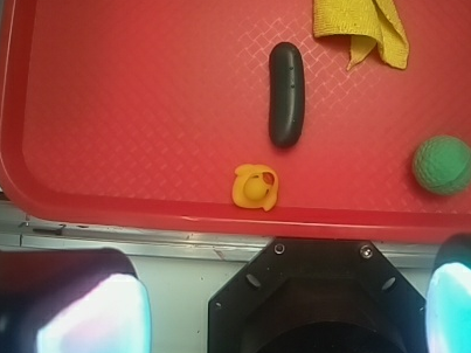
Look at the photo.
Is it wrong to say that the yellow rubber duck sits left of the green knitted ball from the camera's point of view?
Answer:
no
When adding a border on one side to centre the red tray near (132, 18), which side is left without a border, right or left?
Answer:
right
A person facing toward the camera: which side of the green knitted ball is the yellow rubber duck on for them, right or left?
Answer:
right
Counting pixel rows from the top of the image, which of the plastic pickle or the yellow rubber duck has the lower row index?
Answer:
the plastic pickle
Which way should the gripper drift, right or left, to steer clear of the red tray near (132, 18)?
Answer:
right
